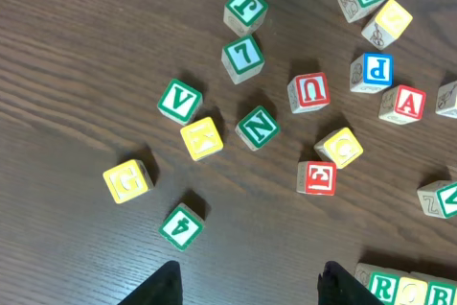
### The yellow cube located at x=200, y=134 on the left side of the tool?
yes

### Compute the distance along the gripper's forward axis from the finger tips to the yellow cube located at x=200, y=134. [centimeters] Reply in plain English.
The axial distance from the jaws to the yellow cube located at x=200, y=134 is 19.2 cm.

